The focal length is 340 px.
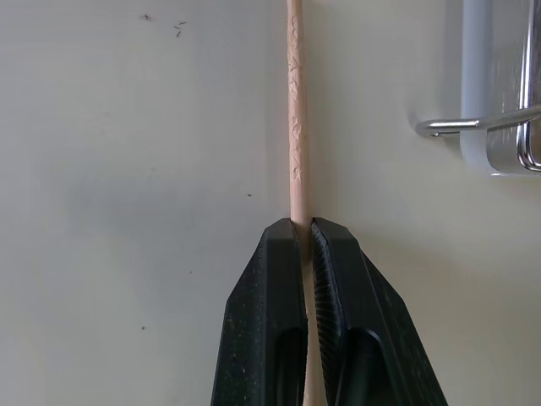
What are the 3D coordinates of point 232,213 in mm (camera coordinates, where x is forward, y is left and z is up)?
(102, 12, -3)

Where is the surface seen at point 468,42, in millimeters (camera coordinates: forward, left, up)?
(112, -67, 55)

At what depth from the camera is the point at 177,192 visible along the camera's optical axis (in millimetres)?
100

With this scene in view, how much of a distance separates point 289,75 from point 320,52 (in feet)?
0.042

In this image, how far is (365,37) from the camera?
0.108 metres

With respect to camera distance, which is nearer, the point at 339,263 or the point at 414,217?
the point at 339,263

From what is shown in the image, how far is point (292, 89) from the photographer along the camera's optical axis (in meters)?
0.101

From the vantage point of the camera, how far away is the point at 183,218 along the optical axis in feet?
0.328

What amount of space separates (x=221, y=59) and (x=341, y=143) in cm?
4.5

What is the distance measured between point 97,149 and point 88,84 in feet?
0.063

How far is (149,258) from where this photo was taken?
0.325 ft

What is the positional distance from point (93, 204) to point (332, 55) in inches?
3.37

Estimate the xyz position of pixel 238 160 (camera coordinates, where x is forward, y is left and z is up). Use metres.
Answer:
(0.101, 0.009, 0.013)

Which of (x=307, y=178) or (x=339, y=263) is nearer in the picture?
(x=339, y=263)

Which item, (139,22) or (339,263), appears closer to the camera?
(339,263)

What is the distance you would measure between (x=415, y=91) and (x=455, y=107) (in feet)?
0.056

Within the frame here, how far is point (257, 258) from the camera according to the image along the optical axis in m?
0.077

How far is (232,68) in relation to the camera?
0.101 m

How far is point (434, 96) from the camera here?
114 millimetres

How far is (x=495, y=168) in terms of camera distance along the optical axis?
104 millimetres
